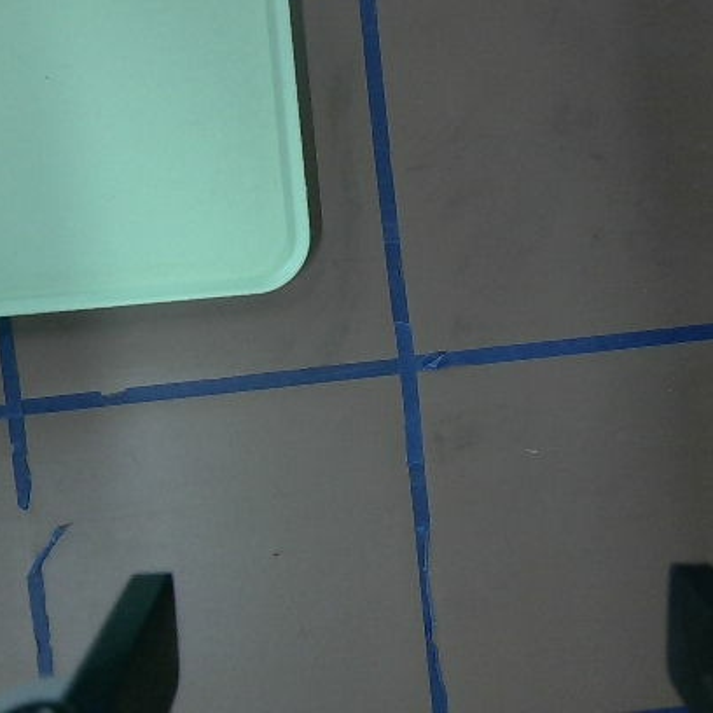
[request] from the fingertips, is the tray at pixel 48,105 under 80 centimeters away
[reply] Yes
